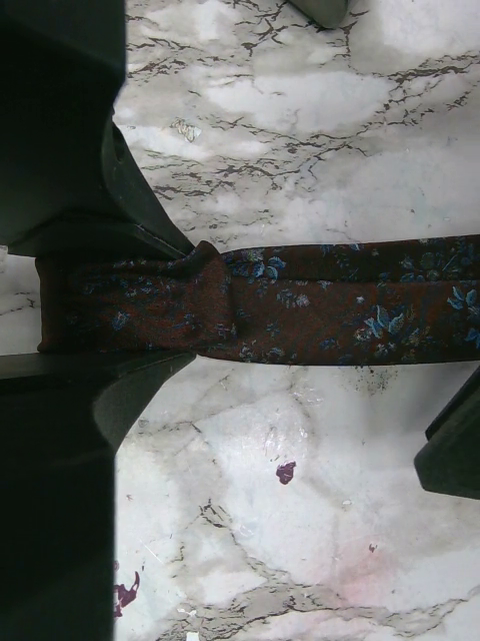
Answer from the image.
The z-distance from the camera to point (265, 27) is 16 cm.
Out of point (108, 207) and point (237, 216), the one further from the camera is point (237, 216).
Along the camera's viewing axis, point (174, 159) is 15 cm out.
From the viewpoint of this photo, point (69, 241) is 10 cm away.
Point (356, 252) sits 15 cm from the camera.
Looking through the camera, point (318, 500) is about 16 cm away.
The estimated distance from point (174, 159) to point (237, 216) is 3 cm.
